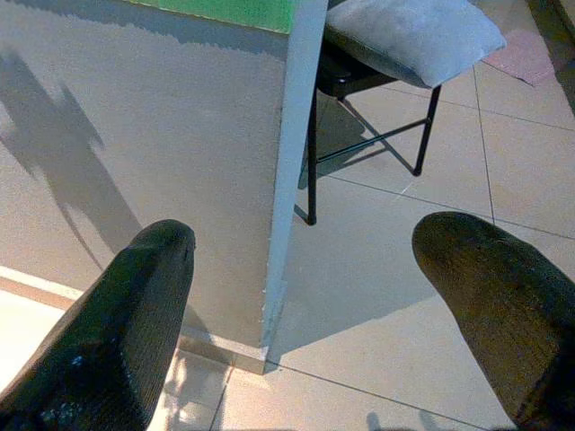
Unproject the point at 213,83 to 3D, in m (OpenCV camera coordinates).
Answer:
(-0.051, -0.087, 0.247)

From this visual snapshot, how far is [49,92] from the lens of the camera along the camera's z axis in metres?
0.294

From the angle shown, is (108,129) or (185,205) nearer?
(108,129)

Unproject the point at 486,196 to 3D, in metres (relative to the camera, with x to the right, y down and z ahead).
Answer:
(0.585, -0.045, 1.071)

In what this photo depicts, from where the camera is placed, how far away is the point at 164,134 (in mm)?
295

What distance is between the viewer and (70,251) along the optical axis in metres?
0.524

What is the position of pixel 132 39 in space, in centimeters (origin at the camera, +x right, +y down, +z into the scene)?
(-10.1, -11.2, 23.7)

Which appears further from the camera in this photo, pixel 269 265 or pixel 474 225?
pixel 269 265

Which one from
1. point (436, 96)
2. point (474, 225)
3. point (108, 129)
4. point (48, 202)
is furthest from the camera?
point (436, 96)

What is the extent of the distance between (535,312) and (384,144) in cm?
114.8

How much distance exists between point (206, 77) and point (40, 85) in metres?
0.151

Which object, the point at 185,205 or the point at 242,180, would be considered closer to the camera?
the point at 242,180

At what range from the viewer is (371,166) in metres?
1.096

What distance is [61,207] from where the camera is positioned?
1.427 feet

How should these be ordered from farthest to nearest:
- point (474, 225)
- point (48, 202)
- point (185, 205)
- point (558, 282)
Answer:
point (48, 202) > point (185, 205) > point (474, 225) > point (558, 282)

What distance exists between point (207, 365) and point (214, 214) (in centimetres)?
49.1

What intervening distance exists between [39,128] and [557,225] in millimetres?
1220

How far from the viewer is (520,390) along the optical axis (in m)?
0.068

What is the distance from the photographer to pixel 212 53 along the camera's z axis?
230mm

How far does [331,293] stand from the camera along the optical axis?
82.9 centimetres

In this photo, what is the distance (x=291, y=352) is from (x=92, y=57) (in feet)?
2.144

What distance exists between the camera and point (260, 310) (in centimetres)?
51.0

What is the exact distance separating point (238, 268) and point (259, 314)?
0.128m
